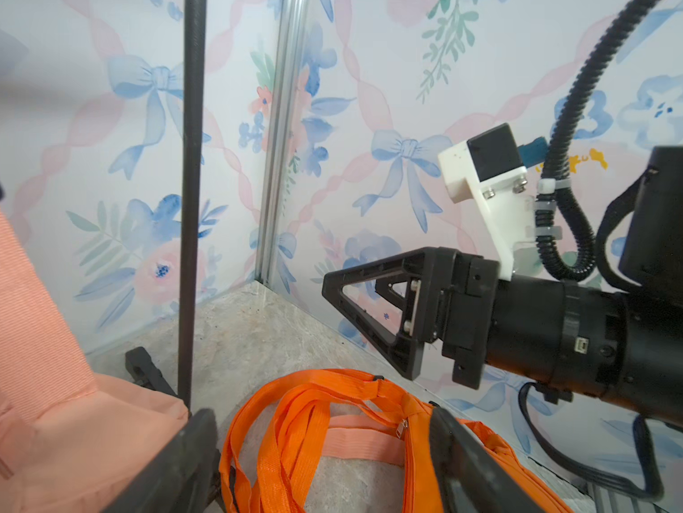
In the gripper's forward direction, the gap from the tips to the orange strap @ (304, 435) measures 0.186 m.
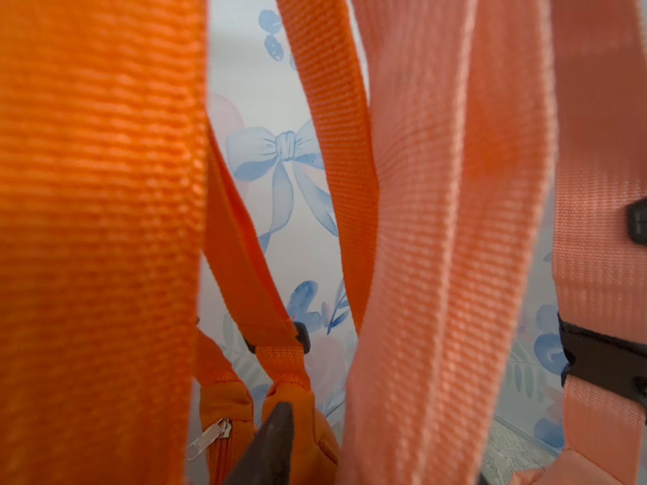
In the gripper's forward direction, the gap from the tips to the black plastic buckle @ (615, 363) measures 0.055 m.
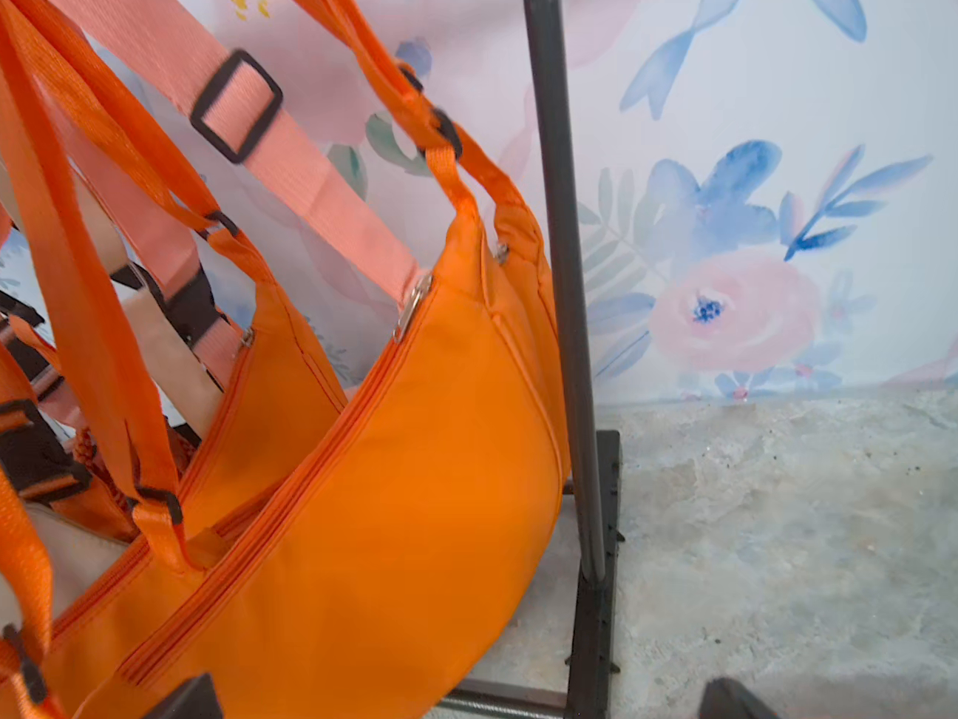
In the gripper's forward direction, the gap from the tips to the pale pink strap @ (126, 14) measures 0.194 m.
